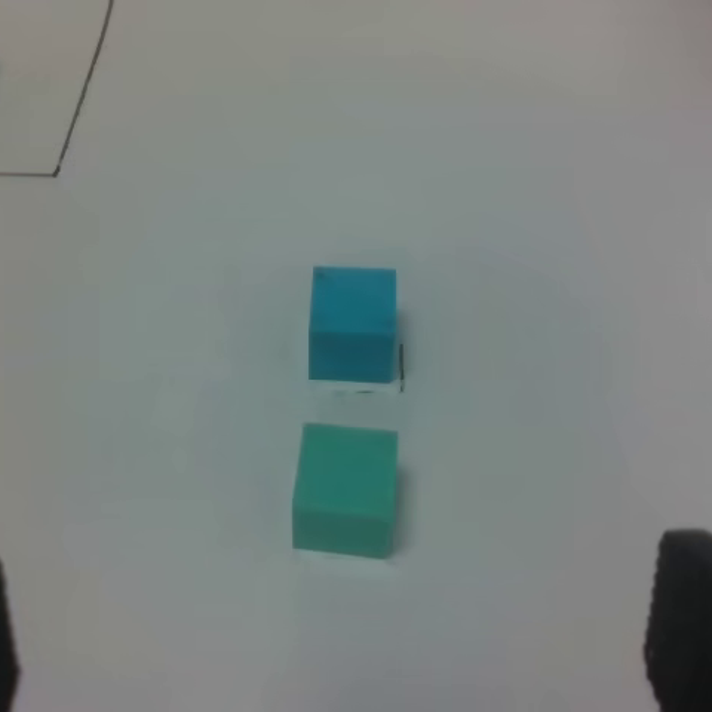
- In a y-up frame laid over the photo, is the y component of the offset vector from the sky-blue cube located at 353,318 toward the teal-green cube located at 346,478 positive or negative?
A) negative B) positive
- A
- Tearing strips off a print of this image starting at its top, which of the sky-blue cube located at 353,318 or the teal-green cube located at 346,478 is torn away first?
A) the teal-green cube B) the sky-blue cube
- B
